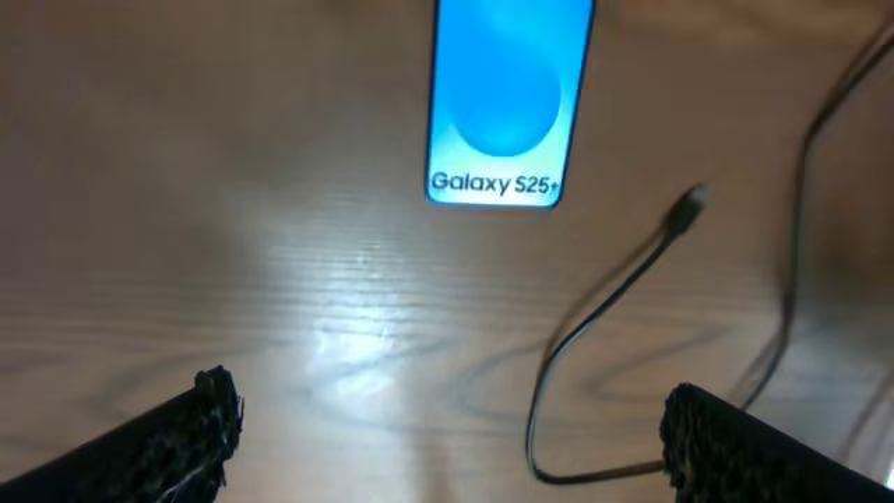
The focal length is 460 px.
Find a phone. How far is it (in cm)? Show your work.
Position in the image: (510, 44)
Opposite edges: (430, 96), (575, 105)
Size in the image = √((575 - 430)² + (105 - 96)²) = 145 px
True size ≈ 7.3 cm
Distance from the camera = focal length × true size / size in the image = 460 × 7.3 / 145 = 23.2 cm
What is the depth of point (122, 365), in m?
0.251
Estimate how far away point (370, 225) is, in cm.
24.4
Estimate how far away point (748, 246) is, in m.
0.290
